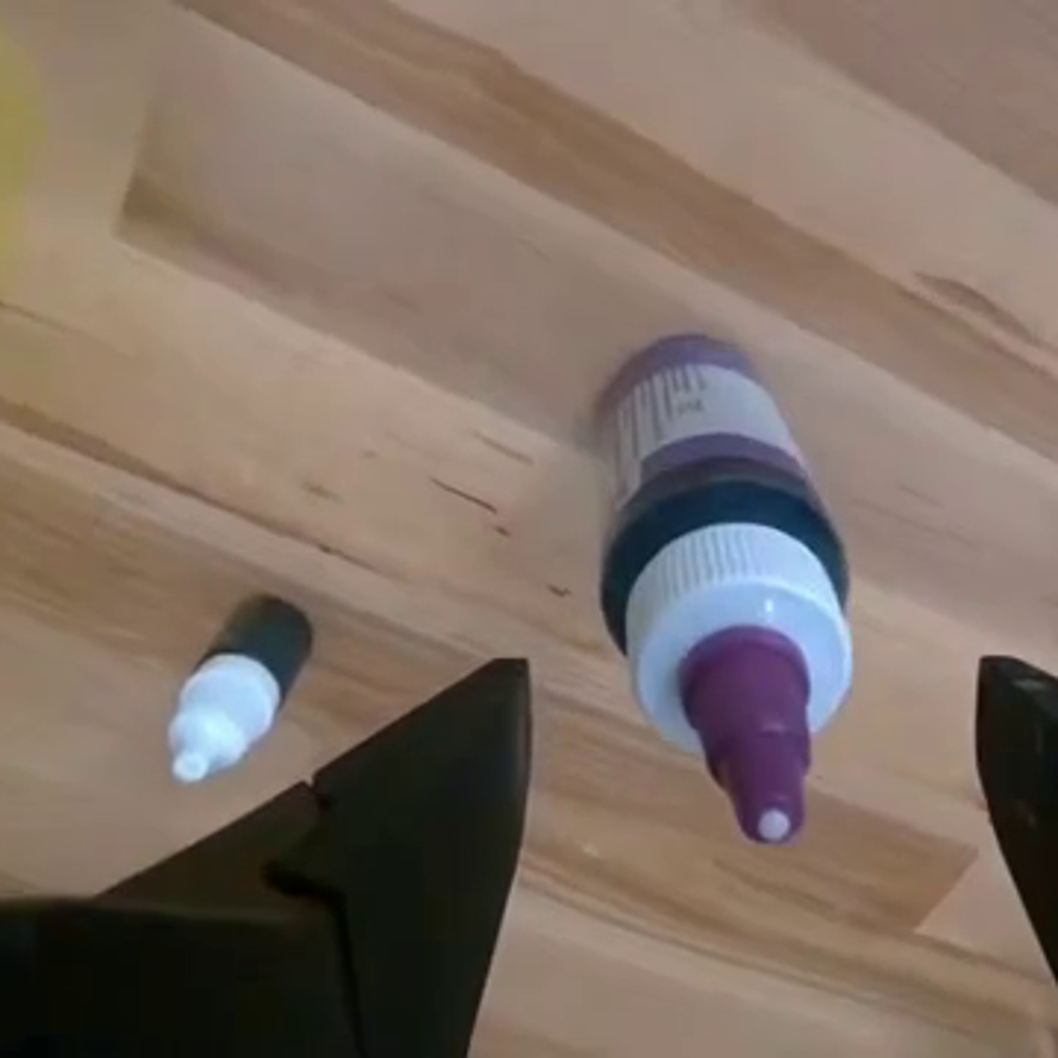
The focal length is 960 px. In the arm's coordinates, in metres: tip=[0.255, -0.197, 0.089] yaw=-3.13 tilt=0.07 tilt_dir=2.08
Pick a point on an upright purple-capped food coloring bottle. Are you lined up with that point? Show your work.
Upright purple-capped food coloring bottle: at (715, 559)
Spot straight below the gripper: (763, 696)
Gap right in the image ~ -0.006 m
Gap up in the image ~ 0.013 m
Image right, in the arm's axes = (cos(yaw), sin(yaw)) = (cos(-3.13), sin(-3.13)) = (-1.000, -0.012)
Image up, in the arm's axes = (-sin(yaw), cos(yaw)) = (0.012, -1.000)
Move = gap right * image right + gap up * image up = -0.006 * (-1.000, -0.012) + 0.013 * (0.012, -1.000) = (0.006, -0.013) m
Goal = tip + move = (0.255, -0.197) + (0.006, -0.013) = (0.261, -0.210) m
Length of the move = sqrt(0.006**2 + (-0.013)**2) = 0.014 m
Lined up (within 0.02 m)? 0.014 < 0.02, so yes
